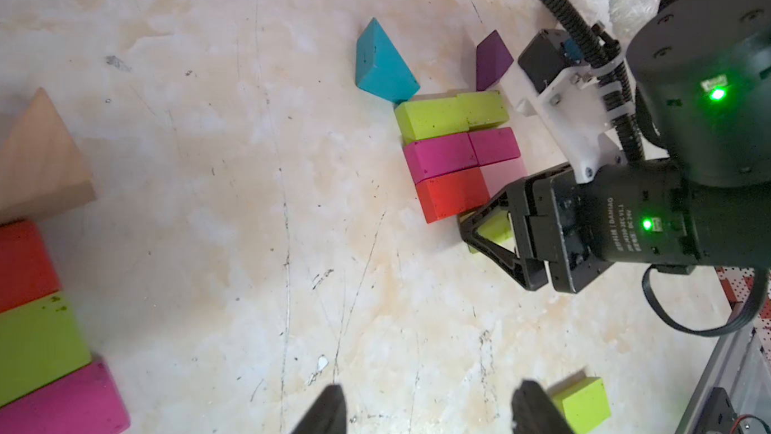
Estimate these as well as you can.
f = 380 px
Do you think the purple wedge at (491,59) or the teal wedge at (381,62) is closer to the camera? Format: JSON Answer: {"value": "teal wedge"}
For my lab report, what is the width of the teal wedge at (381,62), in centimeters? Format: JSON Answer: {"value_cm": 3.7}
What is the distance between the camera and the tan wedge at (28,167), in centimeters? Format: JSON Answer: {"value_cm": 14.5}
